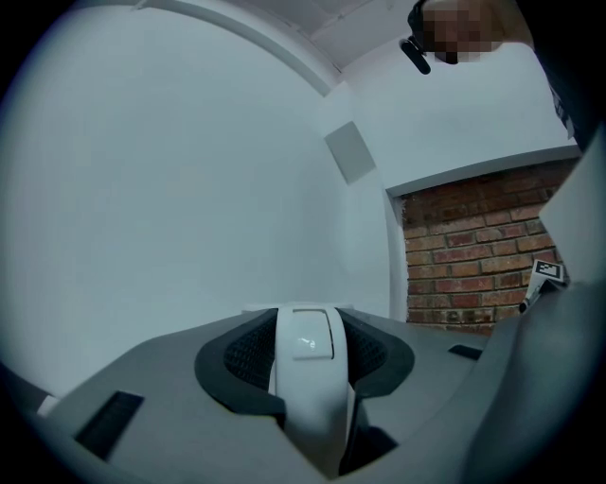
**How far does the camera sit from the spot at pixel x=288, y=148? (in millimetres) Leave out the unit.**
369

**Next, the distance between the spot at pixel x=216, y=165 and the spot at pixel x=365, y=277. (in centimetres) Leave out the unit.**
50.1

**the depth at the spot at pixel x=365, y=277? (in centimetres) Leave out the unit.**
44.0

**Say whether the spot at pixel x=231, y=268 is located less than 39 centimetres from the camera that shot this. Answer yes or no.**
Yes

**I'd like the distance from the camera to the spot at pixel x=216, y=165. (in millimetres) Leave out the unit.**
229

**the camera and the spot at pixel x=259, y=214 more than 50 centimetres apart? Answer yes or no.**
No

